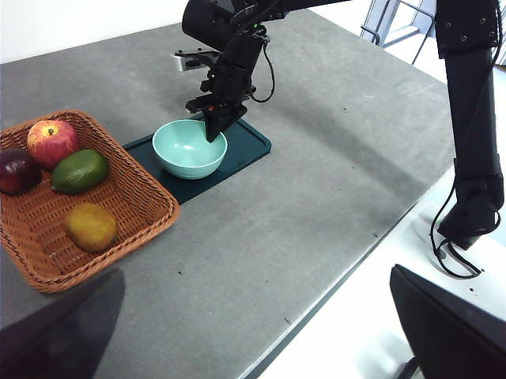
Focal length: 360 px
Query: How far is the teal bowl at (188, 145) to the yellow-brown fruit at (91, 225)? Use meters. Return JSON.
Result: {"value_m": 0.238}
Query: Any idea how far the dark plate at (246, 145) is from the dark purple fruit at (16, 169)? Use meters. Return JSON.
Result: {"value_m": 0.373}
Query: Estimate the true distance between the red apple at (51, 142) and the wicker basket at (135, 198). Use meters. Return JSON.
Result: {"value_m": 0.143}
